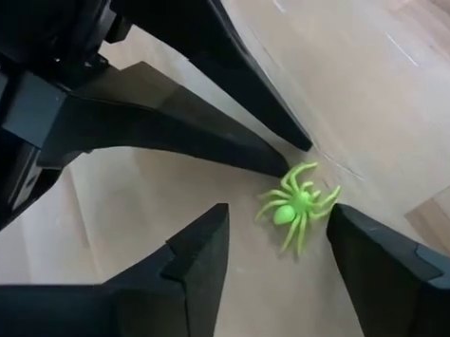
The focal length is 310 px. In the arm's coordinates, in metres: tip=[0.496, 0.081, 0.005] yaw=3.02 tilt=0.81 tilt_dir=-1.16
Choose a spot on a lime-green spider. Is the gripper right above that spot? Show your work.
Lime-green spider: at (294, 209)
Spot straight below the gripper: (292, 223)
Gap right in the image ≈ 0.000 m
Gap up in the image ≈ 0.005 m
Image right, in the arm's axes = (cos(yaw), sin(yaw)) = (cos(3.02), sin(3.02)) = (-0.993, 0.121)
Image up, in the arm's axes = (-sin(yaw), cos(yaw)) = (-0.121, -0.993)
Move = gap right × image right + gap up × image up = 0.000 × (-0.993, 0.121) + 0.005 × (-0.121, -0.993) = (-0.001, -0.005) m
Goal = tip + move = (0.496, 0.081) + (-0.001, -0.005) = (0.495, 0.076) m
Length of the move = √((-0.001)² + (-0.005)²) = 0.005 m
Lined up (within 0.02 m)? 0.005 < 0.02, so yes
